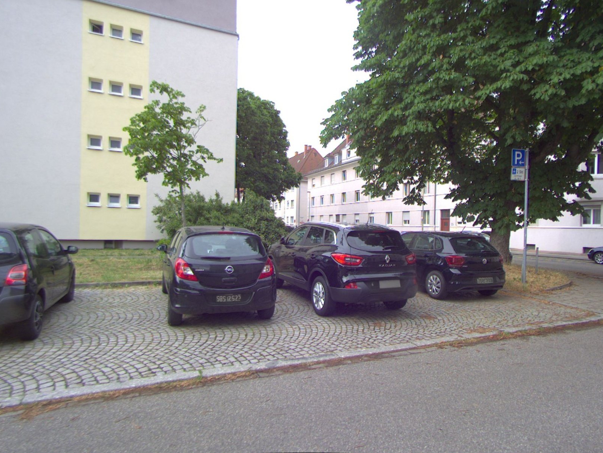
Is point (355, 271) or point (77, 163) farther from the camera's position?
point (77, 163)

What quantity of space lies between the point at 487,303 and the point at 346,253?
363 centimetres

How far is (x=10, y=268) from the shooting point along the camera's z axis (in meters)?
4.68

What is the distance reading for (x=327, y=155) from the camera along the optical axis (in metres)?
59.2

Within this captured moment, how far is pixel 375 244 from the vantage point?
6234 millimetres

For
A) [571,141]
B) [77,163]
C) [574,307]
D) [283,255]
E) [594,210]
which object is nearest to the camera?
[283,255]

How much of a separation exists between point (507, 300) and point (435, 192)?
30003 mm

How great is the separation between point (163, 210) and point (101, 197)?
11.8 ft

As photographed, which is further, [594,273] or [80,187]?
[80,187]

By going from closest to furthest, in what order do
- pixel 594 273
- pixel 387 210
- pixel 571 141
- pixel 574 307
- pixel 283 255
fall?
1. pixel 283 255
2. pixel 574 307
3. pixel 571 141
4. pixel 594 273
5. pixel 387 210

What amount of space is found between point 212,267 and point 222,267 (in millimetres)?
161

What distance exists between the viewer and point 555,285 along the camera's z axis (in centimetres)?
933

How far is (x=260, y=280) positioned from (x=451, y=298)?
14.7 ft

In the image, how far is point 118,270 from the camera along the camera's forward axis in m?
9.99

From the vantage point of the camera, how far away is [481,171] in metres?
12.4

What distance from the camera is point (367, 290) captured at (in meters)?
6.11

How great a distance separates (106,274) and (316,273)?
5251 mm

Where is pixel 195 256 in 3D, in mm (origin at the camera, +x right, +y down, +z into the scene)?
(-1564, 418, 5483)

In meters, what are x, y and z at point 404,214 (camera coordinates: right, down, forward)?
(11.37, -1.22, 40.73)

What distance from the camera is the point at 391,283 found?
6408 mm

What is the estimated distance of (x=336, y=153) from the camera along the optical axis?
56.2m

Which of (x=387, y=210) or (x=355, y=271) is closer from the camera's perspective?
(x=355, y=271)

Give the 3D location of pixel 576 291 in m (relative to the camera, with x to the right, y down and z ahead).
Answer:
(6.56, 1.50, 8.72)
